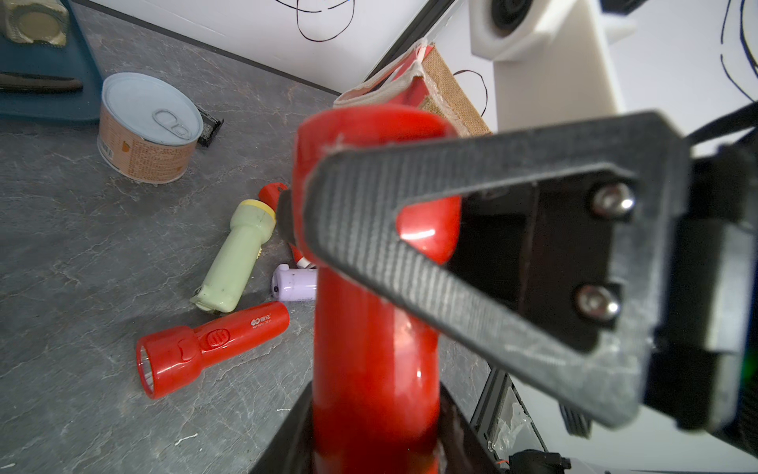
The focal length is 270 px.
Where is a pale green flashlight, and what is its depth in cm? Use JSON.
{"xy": [254, 219], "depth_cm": 29.7}
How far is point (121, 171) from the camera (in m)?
0.261
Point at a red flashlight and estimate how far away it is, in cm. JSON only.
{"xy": [180, 351], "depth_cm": 20.3}
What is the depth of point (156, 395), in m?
0.193
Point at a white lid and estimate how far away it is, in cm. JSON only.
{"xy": [148, 106], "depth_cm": 24.8}
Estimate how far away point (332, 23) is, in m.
0.526
